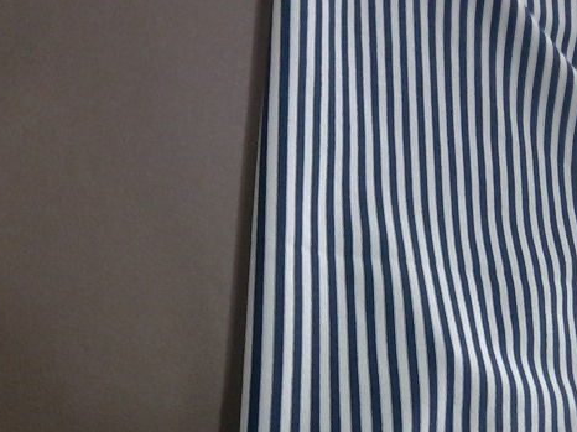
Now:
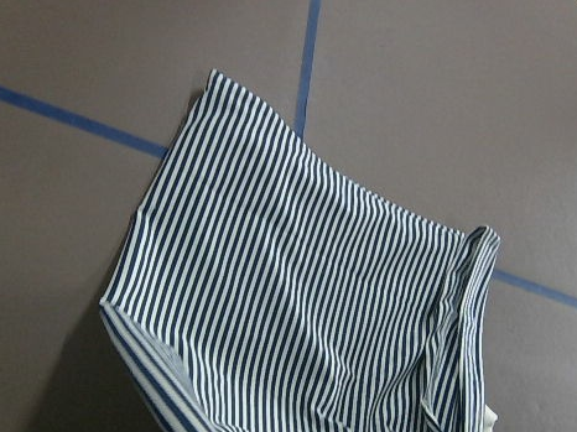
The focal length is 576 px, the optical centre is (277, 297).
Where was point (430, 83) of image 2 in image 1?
out of view
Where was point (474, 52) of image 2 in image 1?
out of view
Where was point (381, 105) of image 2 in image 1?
out of view
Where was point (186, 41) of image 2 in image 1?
out of view
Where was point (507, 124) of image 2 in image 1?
out of view
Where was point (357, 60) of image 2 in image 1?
out of view
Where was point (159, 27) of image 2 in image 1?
out of view
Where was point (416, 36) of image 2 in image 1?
out of view
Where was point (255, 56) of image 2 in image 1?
out of view
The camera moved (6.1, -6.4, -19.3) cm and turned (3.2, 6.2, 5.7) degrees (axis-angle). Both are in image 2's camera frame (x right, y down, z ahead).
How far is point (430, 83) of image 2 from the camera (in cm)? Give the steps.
Same point in image 1: out of view, so can't triangulate
Depth by eye ≈ 55.8 cm
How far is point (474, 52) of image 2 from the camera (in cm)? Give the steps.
Same point in image 1: out of view, so can't triangulate
Depth by eye ≈ 59.9 cm
